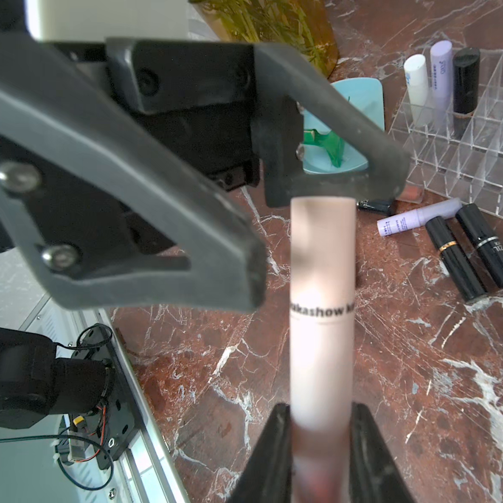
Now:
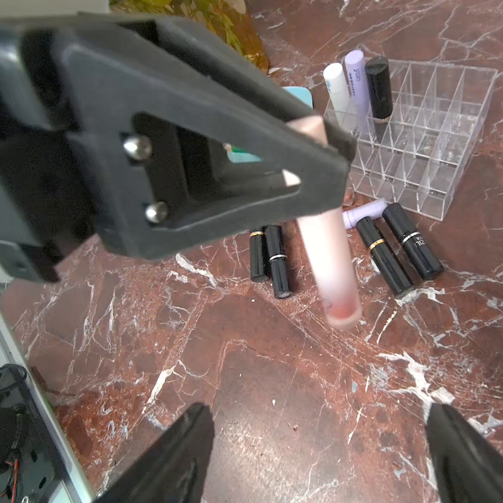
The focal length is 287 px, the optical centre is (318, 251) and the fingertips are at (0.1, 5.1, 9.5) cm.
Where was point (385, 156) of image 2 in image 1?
[463, 154]
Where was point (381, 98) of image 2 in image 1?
[466, 92]
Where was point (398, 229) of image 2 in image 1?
[473, 232]
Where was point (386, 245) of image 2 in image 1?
[459, 247]
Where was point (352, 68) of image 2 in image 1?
[438, 60]
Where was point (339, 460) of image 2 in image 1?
[395, 457]
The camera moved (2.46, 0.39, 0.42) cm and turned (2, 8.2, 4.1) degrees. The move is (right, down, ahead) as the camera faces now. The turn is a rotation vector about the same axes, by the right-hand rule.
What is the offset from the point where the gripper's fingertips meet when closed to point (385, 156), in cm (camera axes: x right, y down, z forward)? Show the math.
Same point in image 1: (463, 154)
Lens distortion: small, but non-square pixels can throw off triangulation
Estimated depth ≈ 30.7 cm
Right of the camera ≈ 7.2 cm
Down from the camera ≈ -9.5 cm
Offset = (right, down, depth) − fingertips = (7.2, -9.5, 30.7) − (0.1, 5.1, 9.5) = (7.1, -14.6, 21.2) cm
Is that point where the fingertips would close? no
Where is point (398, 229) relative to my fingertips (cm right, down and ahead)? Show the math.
Same point in image 1: (473, 232)
Lens distortion: small
Without the rotation = (473, 232) rotated by (-2, -8.2, -4.1) degrees = (422, 234)
Parallax in x = 422 − 398 = 24 px
Pixels from centre = 422 − 318 = 104 px
Depth = (focal length × move right − pixels from centre × move ahead) ÷ parallax = (287 × 2.46 − 104 × 0.42) ÷ 24 = (706.02 − 43.68) ÷ 24 = 662.34 ÷ 24 = 27.6 cm
Right of the camera ≈ 7.8 cm
Down from the camera ≈ -1.9 cm
Offset = (right, down, depth) − fingertips = (7.8, -1.9, 27.6) − (0.1, 5.1, 9.5) = (7.7, -7.0, 18.1) cm
Is that point where the fingertips would close? no
